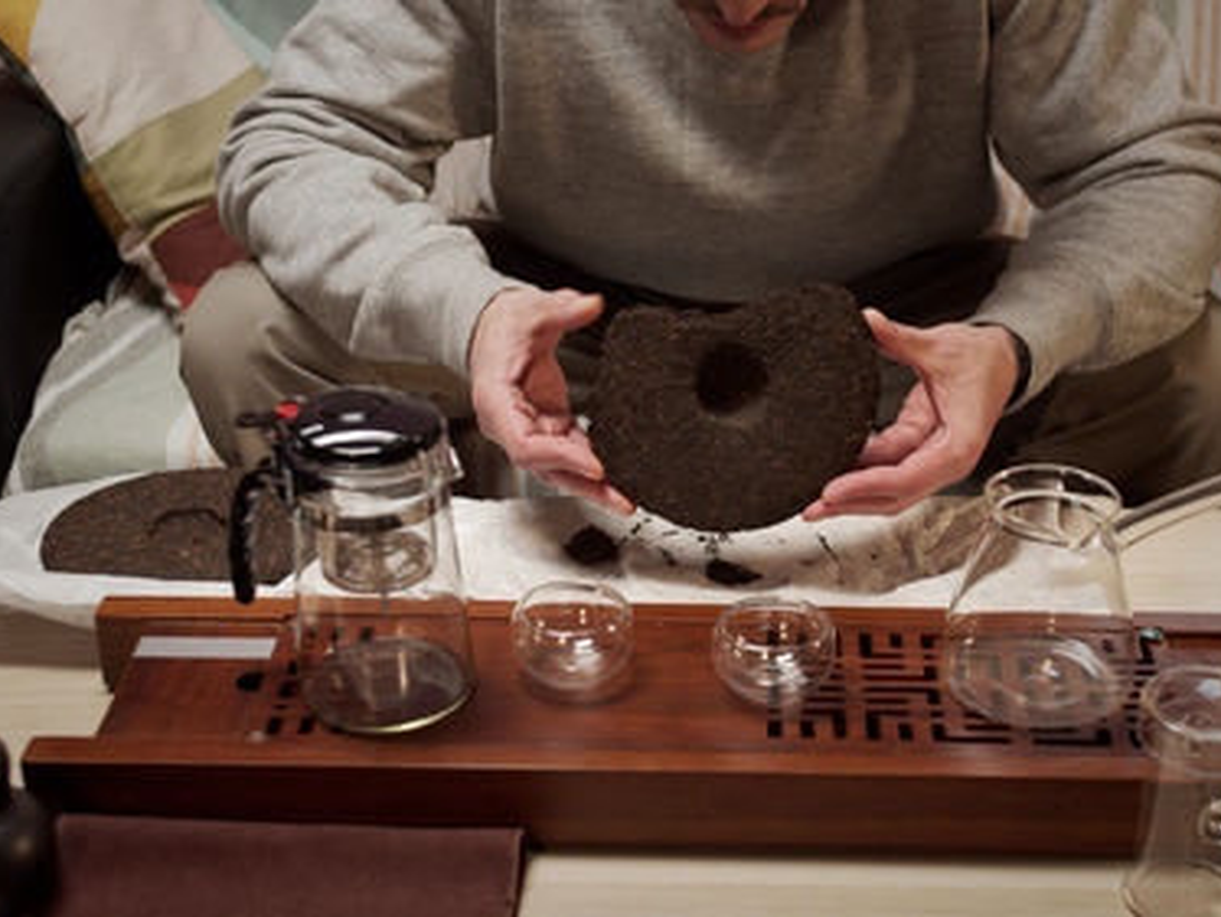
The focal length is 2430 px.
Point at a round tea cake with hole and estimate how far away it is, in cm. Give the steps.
Position in the image: (736, 406)
Edge pixels: (595, 448), (876, 363)
Size in pixels = √((876 - 595)² + (448 - 363)²) = 294 px
Actual size ≈ 15.7 cm
Distance from the camera = focal length × actual size / size in pixels = 2430 × 15.7 / 294 = 129.8 cm
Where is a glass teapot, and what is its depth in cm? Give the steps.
Position in the image: (367, 556)
Edge pixels: (334, 389), (399, 729)
Size in pixels = √((399 - 334)² + (729 - 389)²) = 346 px
Actual size ≈ 16.8 cm
Distance from the camera = focal length × actual size / size in pixels = 2430 × 16.8 / 346 = 118.0 cm
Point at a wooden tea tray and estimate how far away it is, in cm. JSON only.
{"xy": [641, 739], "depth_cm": 115.9}
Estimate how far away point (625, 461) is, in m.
1.308
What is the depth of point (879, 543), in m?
1.366
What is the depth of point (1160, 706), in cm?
110.7
